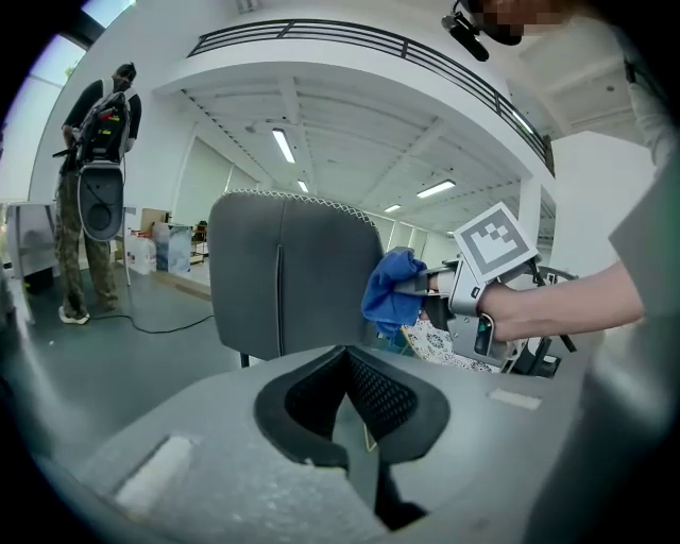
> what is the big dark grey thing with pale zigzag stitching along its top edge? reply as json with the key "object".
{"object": "chair backrest"}
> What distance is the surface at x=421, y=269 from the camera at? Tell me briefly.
22.0 centimetres, roughly.
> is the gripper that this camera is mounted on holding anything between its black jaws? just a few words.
no, nothing
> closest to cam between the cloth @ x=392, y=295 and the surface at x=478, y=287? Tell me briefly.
The surface at x=478, y=287, it seems.
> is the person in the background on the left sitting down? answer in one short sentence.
no, they're standing up.
